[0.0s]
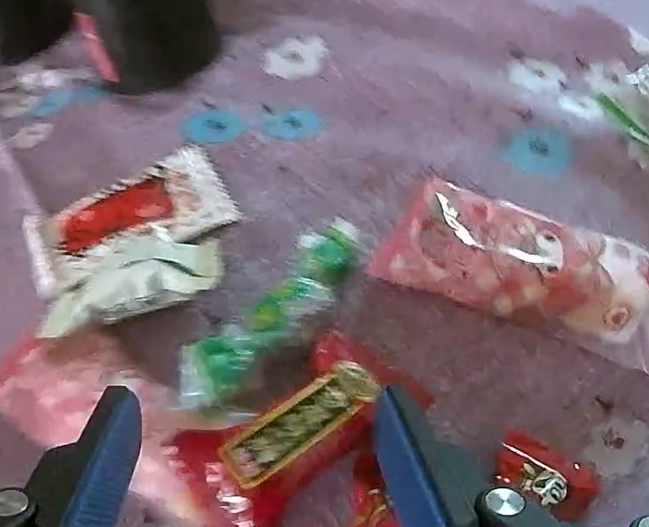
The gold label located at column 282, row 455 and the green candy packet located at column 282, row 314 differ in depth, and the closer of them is the gold label.
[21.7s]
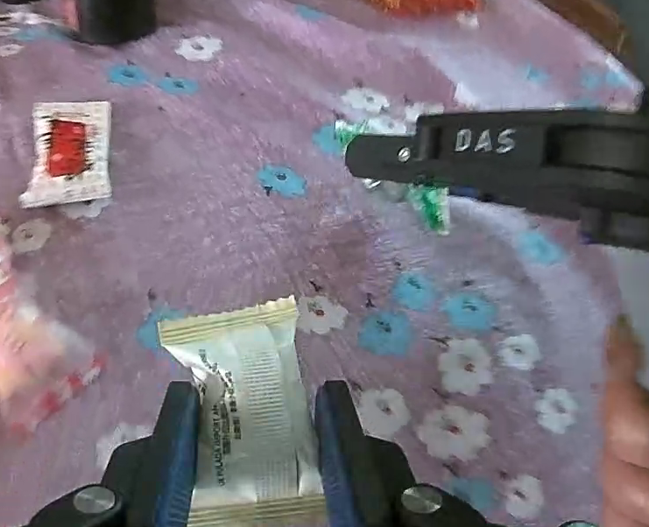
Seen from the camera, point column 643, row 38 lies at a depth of 4.7 inches.
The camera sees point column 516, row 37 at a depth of 15.7 inches.
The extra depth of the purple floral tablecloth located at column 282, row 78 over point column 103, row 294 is 4.1 inches.
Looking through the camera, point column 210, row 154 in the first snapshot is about 7.8 inches away.
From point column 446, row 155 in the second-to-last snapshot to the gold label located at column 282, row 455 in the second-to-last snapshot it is 4.8 inches.
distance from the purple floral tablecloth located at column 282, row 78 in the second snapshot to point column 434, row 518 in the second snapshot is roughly 10.6 inches
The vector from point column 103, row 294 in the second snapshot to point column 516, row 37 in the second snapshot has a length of 14.8 inches.
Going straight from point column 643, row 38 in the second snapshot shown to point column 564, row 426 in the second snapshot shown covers 5.8 inches.
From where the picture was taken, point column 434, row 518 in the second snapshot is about 3.0 inches away.
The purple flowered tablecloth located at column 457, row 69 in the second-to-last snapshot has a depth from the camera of 8.4 inches.
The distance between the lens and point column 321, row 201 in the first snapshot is 7.2 inches.
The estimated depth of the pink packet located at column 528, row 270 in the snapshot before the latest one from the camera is 5.6 inches.
